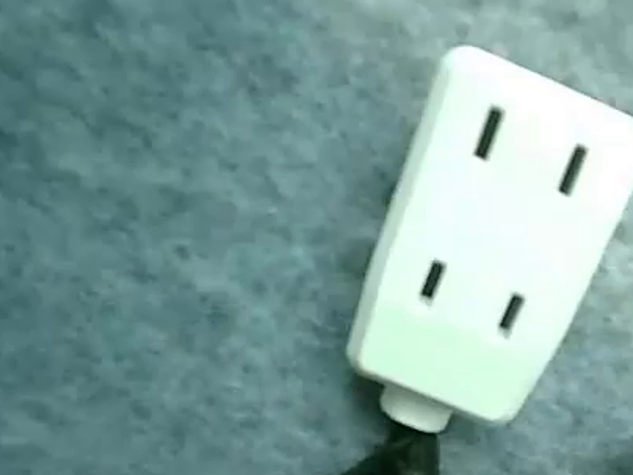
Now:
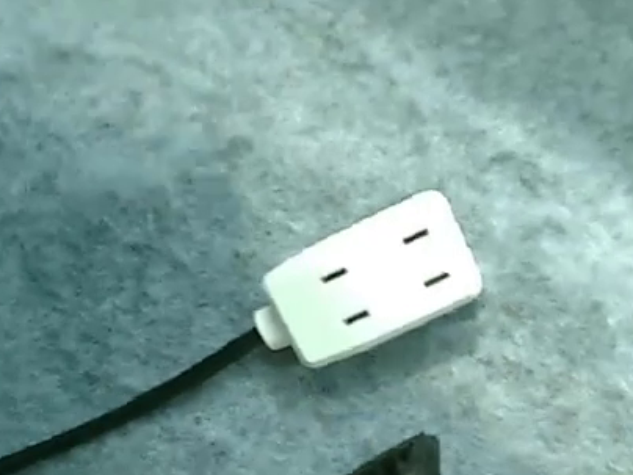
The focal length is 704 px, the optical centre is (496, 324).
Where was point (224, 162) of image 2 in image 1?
out of view
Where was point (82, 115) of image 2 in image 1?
out of view
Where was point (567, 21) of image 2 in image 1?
out of view
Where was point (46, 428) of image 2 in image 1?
out of view
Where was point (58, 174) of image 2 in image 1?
out of view
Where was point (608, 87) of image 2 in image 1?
out of view
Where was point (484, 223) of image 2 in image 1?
out of view
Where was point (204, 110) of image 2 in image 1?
out of view
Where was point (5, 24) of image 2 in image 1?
out of view
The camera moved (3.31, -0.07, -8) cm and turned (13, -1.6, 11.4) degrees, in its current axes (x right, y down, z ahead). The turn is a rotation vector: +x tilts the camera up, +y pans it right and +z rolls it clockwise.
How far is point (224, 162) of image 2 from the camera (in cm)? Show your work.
In image 1: out of view, so can't triangulate
Depth by eye ≈ 18.8 cm
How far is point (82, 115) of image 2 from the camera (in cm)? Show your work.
In image 1: out of view, so can't triangulate
Depth by eye ≈ 18.5 cm
